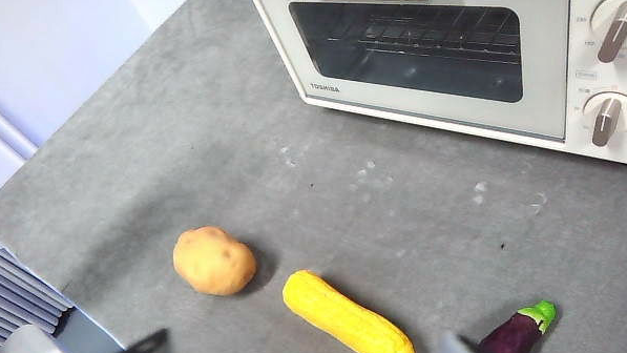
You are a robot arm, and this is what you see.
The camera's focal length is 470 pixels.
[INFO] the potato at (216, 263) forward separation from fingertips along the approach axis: 0.29 m
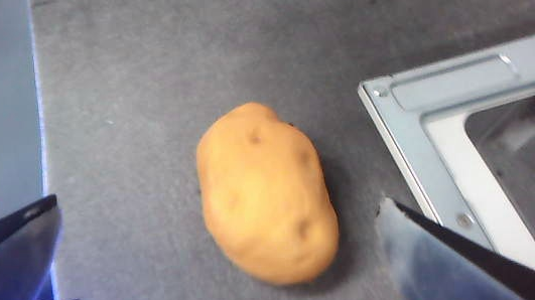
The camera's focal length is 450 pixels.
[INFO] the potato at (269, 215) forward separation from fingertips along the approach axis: 0.06 m
